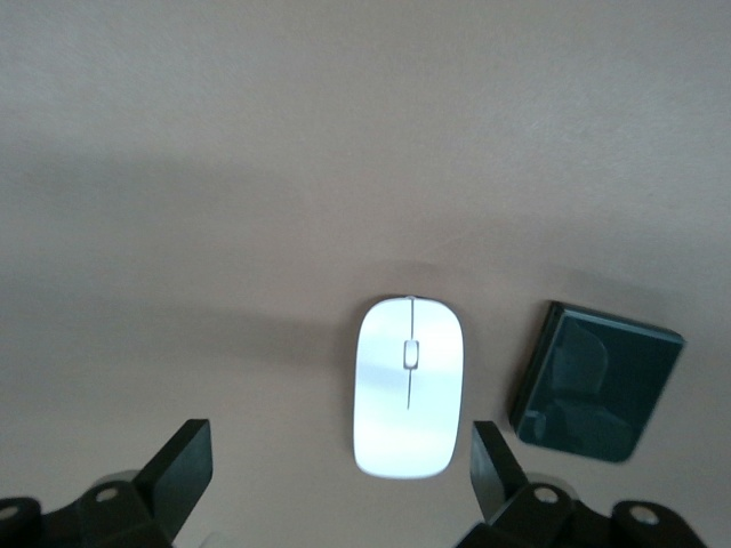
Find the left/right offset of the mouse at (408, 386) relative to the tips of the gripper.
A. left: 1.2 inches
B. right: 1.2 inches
B. right: 1.2 inches
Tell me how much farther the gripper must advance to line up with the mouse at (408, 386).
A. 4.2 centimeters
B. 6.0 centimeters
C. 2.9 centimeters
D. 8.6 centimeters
B. 6.0 centimeters
